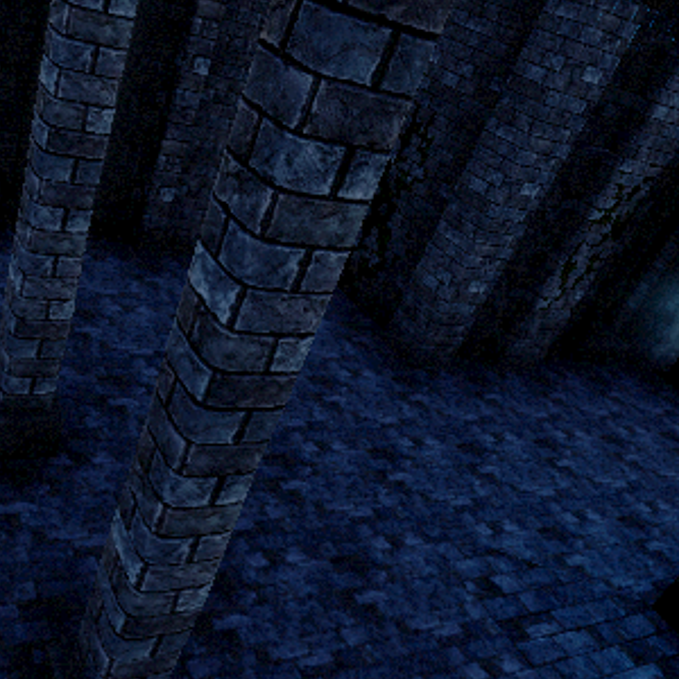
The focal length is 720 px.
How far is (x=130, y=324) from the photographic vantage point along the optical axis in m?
9.34

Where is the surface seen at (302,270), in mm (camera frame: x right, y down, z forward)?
(-169, -271, 2959)

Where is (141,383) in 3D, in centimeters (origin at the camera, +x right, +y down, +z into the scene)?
(-236, 53, 829)

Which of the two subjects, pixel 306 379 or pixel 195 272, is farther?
pixel 306 379

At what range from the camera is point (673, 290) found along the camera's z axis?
1452 centimetres

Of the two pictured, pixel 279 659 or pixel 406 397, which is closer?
pixel 279 659

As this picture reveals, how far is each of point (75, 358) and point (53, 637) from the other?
3876mm

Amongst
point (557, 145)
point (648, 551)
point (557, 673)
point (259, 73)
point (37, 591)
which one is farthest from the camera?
point (557, 145)

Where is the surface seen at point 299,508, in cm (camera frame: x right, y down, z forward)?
(-45, 177, 751)

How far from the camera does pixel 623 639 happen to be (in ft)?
25.8

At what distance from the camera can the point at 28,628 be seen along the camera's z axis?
16.4ft

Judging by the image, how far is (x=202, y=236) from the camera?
3.10m

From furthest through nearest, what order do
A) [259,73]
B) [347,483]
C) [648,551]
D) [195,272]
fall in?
[648,551] → [347,483] → [195,272] → [259,73]

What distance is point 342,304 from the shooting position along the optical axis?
496 inches

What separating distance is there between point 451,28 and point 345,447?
259 inches

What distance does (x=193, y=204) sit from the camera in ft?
38.0

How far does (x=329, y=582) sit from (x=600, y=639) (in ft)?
9.56

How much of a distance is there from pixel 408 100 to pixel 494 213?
7836 mm

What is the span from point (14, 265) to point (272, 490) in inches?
139

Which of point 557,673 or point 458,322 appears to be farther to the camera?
point 458,322

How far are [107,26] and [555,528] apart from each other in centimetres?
734

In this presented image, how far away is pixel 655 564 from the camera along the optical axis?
9.28 metres

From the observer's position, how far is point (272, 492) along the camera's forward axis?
7.55 metres
